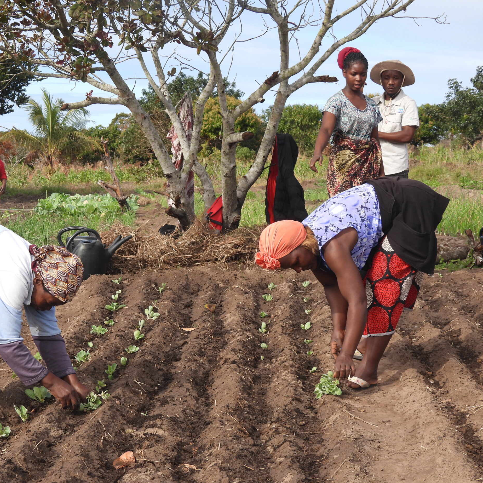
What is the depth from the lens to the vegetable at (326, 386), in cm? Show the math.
Edge pixels: (314, 391), (341, 391)
Actual span across the line of sight: about 12.2 cm
Span in the image = 341 - 314 = 27 px
Focal length: about 1160 px
Depth = focal length * actual span / span in the image = 1160 * 12.2 / 27 = 524.1 cm
